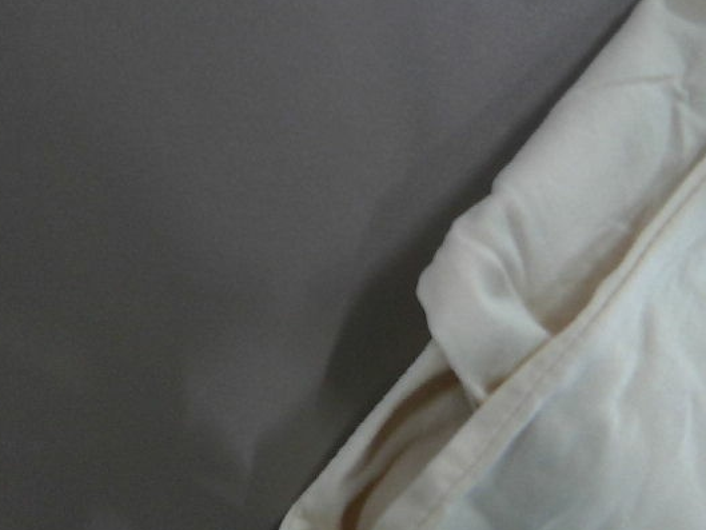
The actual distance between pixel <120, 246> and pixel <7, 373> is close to 3.4 centimetres.
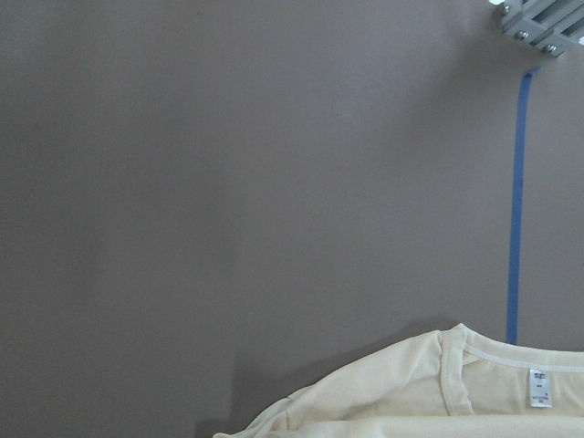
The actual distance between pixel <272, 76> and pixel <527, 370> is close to 28.2 centimetres.
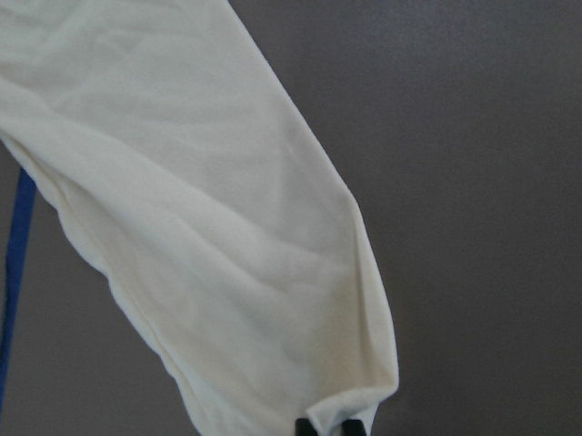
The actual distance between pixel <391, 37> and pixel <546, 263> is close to 10.4 centimetres.
